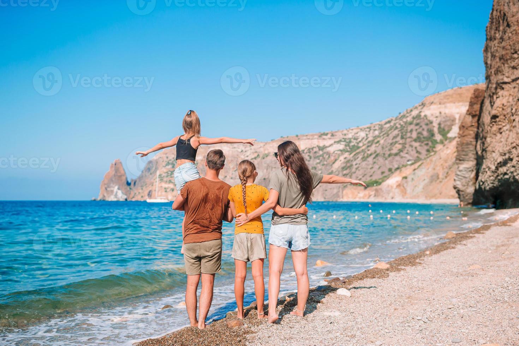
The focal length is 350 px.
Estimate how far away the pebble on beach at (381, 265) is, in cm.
848.4
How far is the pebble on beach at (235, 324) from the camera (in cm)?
476.2
